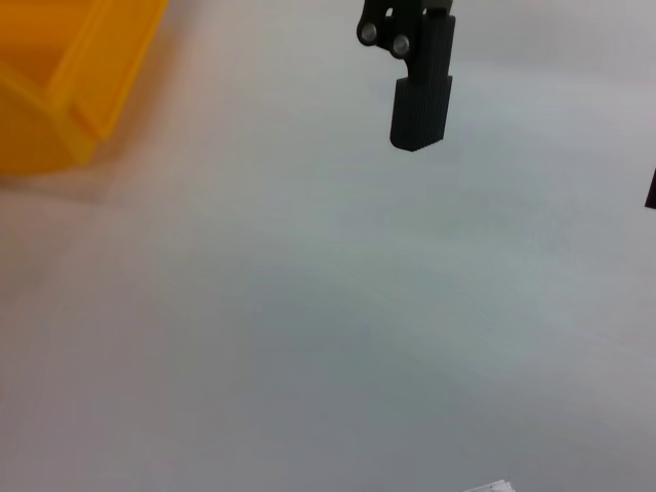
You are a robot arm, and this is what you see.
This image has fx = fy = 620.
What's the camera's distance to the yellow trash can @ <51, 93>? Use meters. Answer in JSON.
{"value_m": 0.220}
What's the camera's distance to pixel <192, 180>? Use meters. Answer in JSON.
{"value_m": 0.275}
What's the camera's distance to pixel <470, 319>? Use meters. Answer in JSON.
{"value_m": 0.230}
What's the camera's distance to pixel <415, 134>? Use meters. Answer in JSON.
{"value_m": 0.166}
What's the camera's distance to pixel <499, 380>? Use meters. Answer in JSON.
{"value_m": 0.218}
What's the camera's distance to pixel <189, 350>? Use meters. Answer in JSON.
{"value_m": 0.234}
